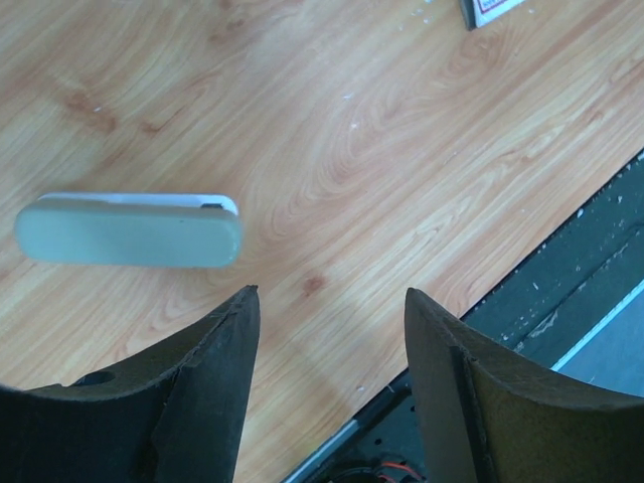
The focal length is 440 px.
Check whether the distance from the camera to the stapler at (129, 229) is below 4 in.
no
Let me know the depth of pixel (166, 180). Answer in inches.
9.9
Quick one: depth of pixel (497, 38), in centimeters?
28.9
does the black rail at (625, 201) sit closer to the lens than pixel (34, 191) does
no
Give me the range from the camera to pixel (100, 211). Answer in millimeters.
206
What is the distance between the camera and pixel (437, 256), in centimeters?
32.8
